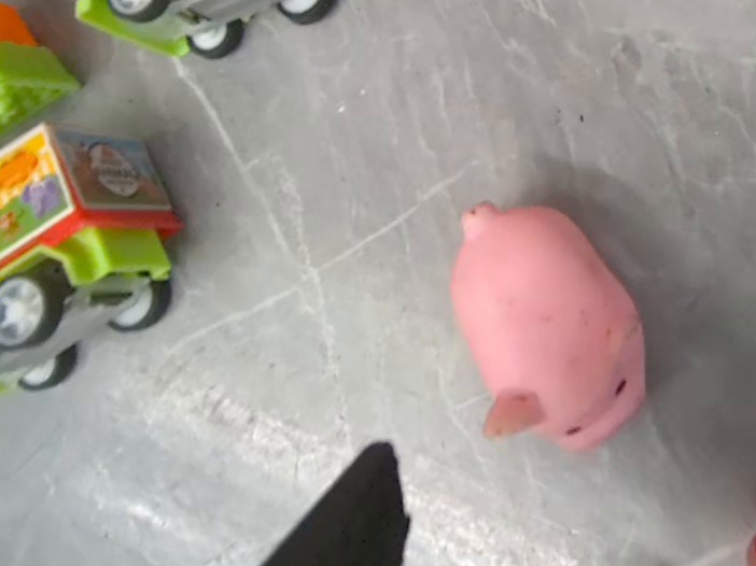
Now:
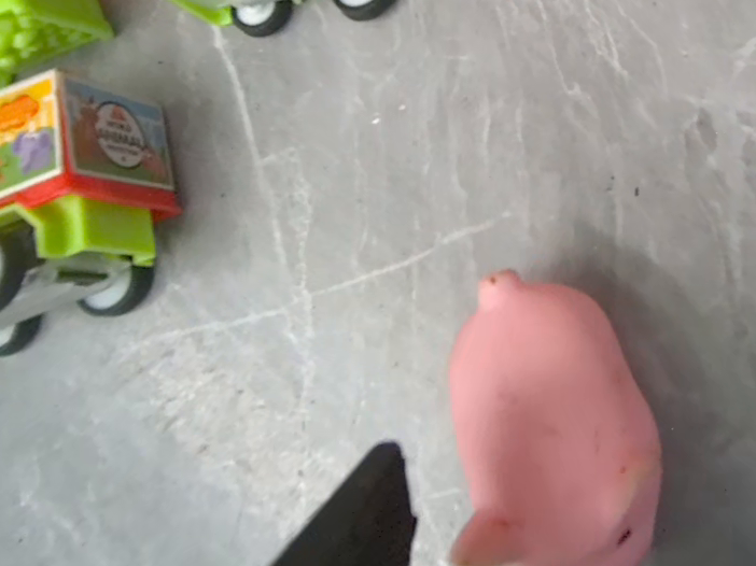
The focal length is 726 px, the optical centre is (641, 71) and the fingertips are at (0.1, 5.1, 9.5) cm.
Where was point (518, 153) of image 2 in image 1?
[473, 109]
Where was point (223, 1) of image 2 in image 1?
[179, 33]
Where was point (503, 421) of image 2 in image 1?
[505, 320]
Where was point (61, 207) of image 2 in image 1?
[81, 239]
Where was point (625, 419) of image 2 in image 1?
[604, 296]
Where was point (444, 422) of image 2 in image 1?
[455, 343]
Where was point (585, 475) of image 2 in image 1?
[580, 346]
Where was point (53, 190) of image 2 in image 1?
[70, 227]
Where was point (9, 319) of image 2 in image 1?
[51, 350]
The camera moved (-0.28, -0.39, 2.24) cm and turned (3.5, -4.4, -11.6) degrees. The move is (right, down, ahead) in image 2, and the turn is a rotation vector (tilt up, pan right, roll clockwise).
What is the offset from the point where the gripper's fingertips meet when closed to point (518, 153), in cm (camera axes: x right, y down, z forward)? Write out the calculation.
In image 1: (473, 109)
Lens distortion: small
Without the rotation = (473, 109) rotated by (-3.5, 4.4, 11.6) degrees = (521, 124)
Disparity in y = 124 - 153 = -29 px
Pixels from centre = 124 - 71 = 53 px
Depth = (focal length * move down - pixels from centre * move ahead) / disparity = (726 * (-0.39) - 53 * 2.24) / (-29) = (-283.14 - 118.72) / (-29) = -401.86 / (-29) = 13.9 cm
Right of the camera = (x - centre x) * depth / focal length = (518 - 641) * 13.9 / 726 = -2.4 cm
Down from the camera = (y - centre y) * depth / focal length = (153 - 71) * 13.9 / 726 = 1.6 cm
Offset = (right, down, depth) - fingertips = (-2.4, 1.6, 13.9) - (0.1, 5.1, 9.5) = (-2.5, -3.5, 4.4) cm
Would the fingertips close on that exact spot? no
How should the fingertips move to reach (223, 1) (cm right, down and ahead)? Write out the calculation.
In image 1: (179, 33)
Lens distortion: small
Without the rotation = (179, 33) rotated by (-3.5, 4.4, 11.6) degrees = (267, -4)
Disparity in x = 267 - 223 = 44 px
Pixels from centre = 267 - 641 = -374 px
Depth = (focal length * move right - pixels from centre * move ahead) / disparity = (726 * (-0.28) - (-374) * 2.24) / 44 = (-203.28 - (-837.76)) / 44 = 634.48 / 44 = 14.4 cm
Right of the camera = (x - centre x) * depth / focal length = (223 - 641) * 14.4 / 726 = -8.3 cm
Down from the camera = (y - centre y) * depth / focal length = (1 - 71) * 14.4 / 726 = -1.4 cm
Offset = (right, down, depth) - fingertips = (-8.3, -1.4, 14.4) - (0.1, 5.1, 9.5) = (-8.4, -6.5, 4.9) cm
Would the fingertips close on that exact spot? no
